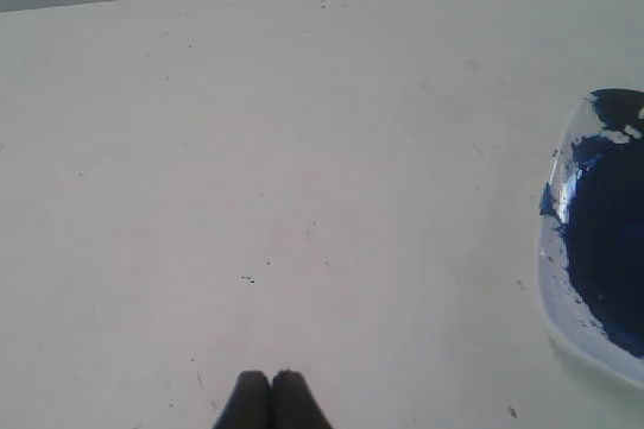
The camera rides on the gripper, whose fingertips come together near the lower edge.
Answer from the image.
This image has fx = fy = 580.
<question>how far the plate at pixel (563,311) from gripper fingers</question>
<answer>About 8.4 in.</answer>
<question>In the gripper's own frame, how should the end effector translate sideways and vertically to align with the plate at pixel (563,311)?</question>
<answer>5.5 in right, 1.9 in down.</answer>
